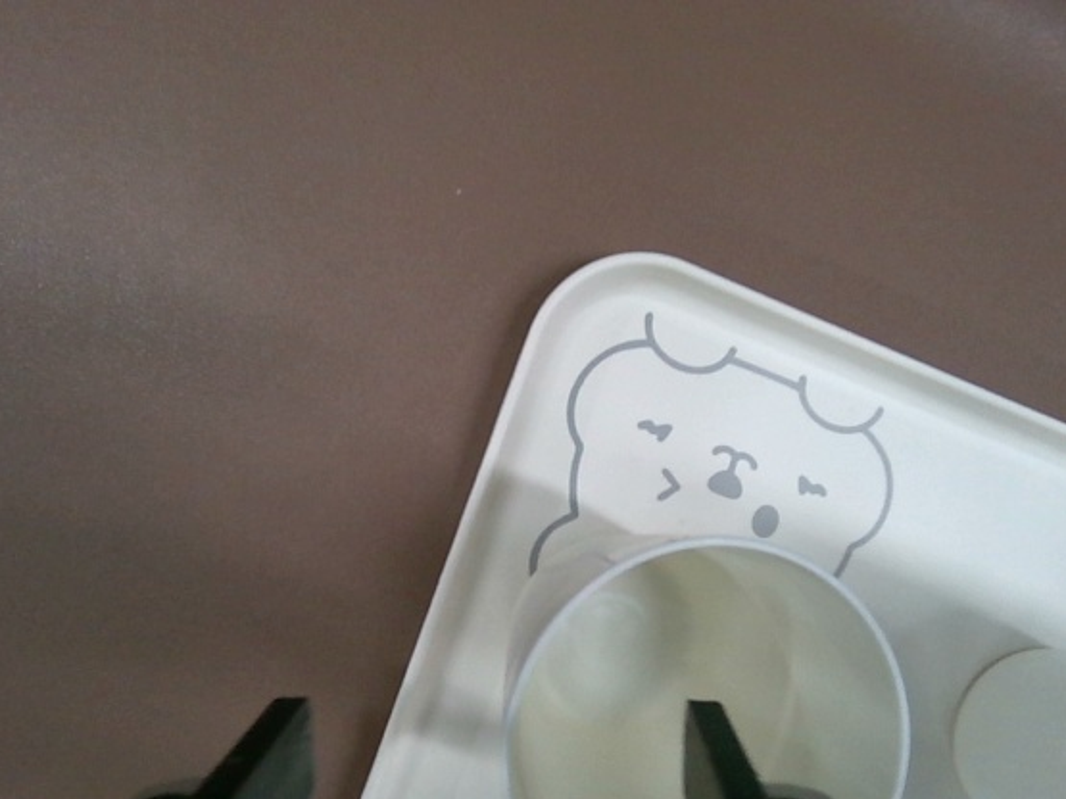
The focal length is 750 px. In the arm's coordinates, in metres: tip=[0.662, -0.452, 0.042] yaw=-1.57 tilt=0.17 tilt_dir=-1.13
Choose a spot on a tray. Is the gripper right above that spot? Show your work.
Tray: pixel (988, 527)
Going straight down, the gripper lands at: (497, 750)
Offset right in the picture: about 0.156 m
Offset up in the picture: about 0.040 m
Picture right, in the arm's axes = (cos(yaw), sin(yaw)) = (cos(-1.57), sin(-1.57)) = (0.001, -1.000)
Picture up, in the arm's axes = (-sin(yaw), cos(yaw)) = (1.000, 0.001)
Move = offset right * picture right + offset up * picture up = 0.156 * (0.001, -1.000) + 0.040 * (1.000, 0.001) = (0.040, -0.156) m
Goal = tip + move = (0.662, -0.452) + (0.040, -0.156) = (0.702, -0.608) m
Distance to move = sqrt(0.040^2 + (-0.156)^2) = 0.161 m
Lined up (within 0.02 m)? 0.161 >= 0.02, so no
